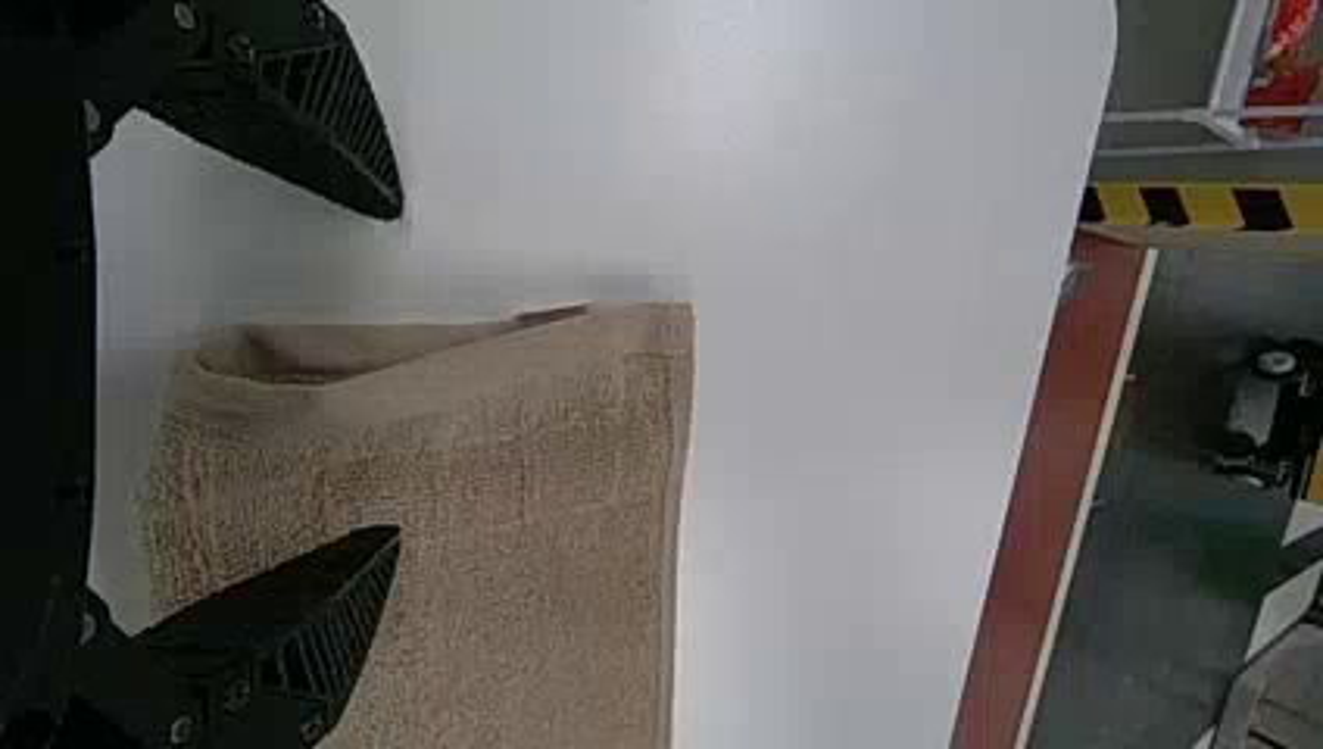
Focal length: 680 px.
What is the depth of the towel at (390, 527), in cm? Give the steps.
Physical size ≈ 16.6 cm
Edges: (141, 527), (675, 527)
Size in the image = 675 − 141 = 534 px
Distance = focal length × physical size / size in the image = 680 × 16.6 / 534 = 21.1 cm
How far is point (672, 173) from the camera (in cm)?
23.6
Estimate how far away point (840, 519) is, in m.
0.34
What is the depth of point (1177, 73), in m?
1.62
